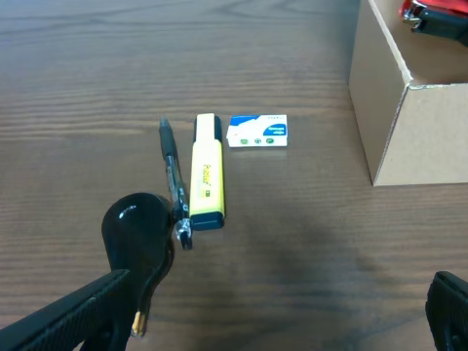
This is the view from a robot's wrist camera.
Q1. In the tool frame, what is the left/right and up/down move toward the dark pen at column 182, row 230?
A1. left by 0.068 m; down by 0.062 m

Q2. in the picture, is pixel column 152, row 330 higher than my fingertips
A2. no

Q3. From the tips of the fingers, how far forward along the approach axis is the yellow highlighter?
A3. approx. 0.153 m

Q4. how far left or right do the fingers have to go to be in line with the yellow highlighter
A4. left by 0.057 m

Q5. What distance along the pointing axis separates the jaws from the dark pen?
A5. approx. 0.114 m

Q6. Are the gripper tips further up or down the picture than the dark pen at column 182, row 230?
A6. down

